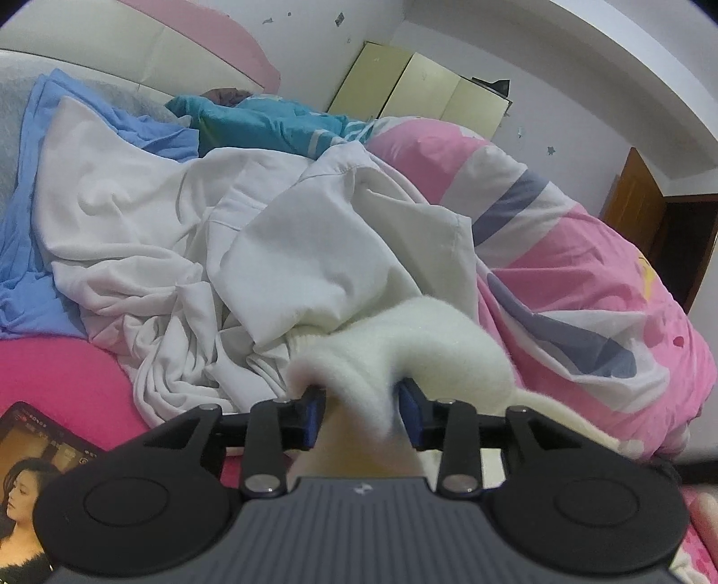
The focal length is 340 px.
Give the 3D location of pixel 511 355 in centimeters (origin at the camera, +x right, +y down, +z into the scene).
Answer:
(17.0, 5.3, 34.9)

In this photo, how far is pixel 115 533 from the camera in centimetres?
3.7

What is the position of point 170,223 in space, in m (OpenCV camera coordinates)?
(-0.182, -0.082, 0.278)

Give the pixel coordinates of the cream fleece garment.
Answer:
(404, 342)

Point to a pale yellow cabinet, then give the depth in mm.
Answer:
(418,90), 1822 mm

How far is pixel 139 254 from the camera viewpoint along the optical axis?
0.216 m

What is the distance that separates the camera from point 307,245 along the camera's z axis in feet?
0.801

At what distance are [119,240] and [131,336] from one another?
3.80 inches

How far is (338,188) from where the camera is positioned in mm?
271

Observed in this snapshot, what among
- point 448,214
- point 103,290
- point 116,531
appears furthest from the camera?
point 448,214

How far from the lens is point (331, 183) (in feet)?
0.874

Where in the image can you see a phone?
[32, 454]

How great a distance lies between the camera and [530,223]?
36.8 centimetres

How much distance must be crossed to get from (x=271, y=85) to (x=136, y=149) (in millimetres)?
1358

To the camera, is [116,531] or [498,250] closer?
[116,531]

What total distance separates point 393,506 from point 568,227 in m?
0.423

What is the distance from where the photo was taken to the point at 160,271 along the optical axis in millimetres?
212

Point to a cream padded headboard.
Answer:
(135, 50)

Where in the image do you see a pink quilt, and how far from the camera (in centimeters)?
(584, 279), 34.1 centimeters

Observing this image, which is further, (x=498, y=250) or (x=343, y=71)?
(x=343, y=71)

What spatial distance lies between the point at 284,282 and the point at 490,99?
7.333 ft

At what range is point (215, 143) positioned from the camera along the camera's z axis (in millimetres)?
361

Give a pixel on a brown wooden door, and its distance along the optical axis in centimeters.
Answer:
[637, 198], 173.6 centimeters
